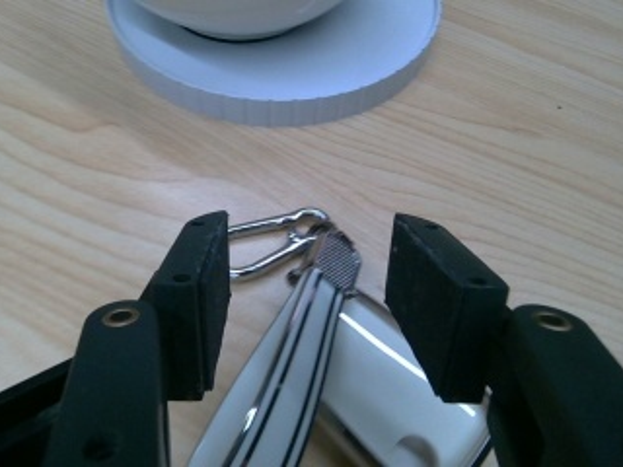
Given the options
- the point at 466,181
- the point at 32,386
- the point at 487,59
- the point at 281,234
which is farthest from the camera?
the point at 487,59

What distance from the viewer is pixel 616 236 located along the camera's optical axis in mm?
177

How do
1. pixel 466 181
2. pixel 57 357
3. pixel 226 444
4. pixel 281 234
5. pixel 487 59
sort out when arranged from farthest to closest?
pixel 487 59 → pixel 466 181 → pixel 281 234 → pixel 57 357 → pixel 226 444

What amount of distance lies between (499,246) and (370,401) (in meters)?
0.084

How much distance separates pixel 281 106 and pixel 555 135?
4.95 inches

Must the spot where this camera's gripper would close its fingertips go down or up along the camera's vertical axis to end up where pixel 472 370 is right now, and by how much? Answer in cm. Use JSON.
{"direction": "down", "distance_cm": 1.9}

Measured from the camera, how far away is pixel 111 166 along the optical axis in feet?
0.552

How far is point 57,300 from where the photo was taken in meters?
0.139

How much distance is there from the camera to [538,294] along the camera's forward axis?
16.1cm

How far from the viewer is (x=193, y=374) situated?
0.075m

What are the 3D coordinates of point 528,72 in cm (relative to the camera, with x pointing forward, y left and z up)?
(22.1, -10.8, 8.1)

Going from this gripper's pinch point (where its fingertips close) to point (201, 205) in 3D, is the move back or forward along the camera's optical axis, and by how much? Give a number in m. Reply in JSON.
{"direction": "forward", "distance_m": 0.051}

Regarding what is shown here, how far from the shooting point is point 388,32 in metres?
0.203

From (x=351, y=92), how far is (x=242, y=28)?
5.2cm

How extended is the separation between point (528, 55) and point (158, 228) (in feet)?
0.672

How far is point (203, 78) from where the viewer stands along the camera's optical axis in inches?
7.00

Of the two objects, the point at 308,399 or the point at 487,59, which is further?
the point at 487,59

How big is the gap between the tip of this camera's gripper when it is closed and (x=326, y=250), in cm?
2.1

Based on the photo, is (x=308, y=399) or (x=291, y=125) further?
(x=291, y=125)

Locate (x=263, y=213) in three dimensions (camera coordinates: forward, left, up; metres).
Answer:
(0.165, 0.019, 0.008)

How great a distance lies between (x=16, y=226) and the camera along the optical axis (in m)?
0.151

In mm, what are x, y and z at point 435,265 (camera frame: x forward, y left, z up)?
(84, -24, -6)

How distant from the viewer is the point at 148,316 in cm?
6.7

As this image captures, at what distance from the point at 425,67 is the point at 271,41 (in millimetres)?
78

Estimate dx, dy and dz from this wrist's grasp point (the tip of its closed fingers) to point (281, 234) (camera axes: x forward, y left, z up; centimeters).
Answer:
(4.9, 1.1, 0.6)

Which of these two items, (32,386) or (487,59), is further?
(487,59)
